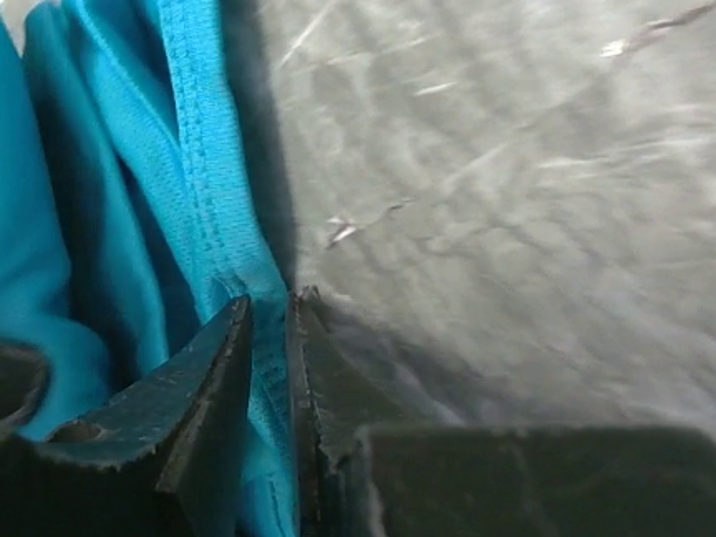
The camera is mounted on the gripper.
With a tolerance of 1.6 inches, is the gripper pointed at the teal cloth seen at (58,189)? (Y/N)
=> N
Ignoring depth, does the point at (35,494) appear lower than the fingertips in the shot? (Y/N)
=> Y.
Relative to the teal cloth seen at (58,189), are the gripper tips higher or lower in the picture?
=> Lower.
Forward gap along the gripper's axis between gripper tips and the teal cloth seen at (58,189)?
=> 5.0 centimeters.
